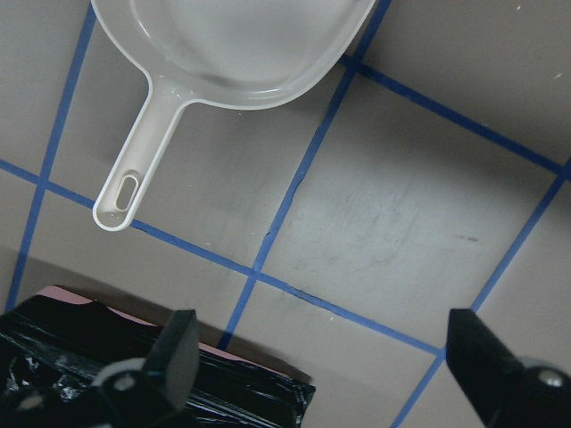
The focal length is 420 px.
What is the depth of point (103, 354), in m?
0.40
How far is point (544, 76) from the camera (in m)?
0.39
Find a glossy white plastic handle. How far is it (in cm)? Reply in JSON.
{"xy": [131, 173], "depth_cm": 34.3}
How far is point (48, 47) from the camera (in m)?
0.40
